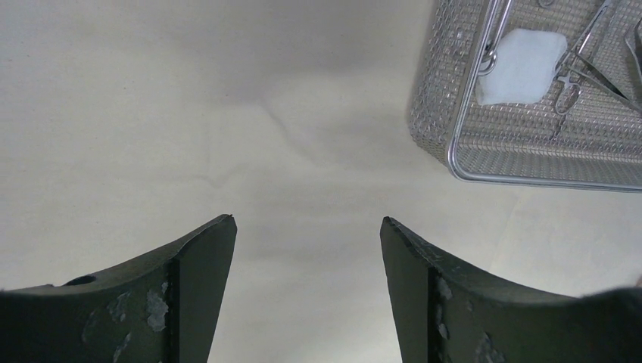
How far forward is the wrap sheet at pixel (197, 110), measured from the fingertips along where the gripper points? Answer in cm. Around 9.6 centimeters forward.
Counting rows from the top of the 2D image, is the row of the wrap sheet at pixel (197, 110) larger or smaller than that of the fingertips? The row number is smaller for the wrap sheet at pixel (197, 110).
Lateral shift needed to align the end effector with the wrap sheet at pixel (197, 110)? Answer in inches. Roughly 3.1 inches to the left.
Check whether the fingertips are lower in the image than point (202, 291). No.
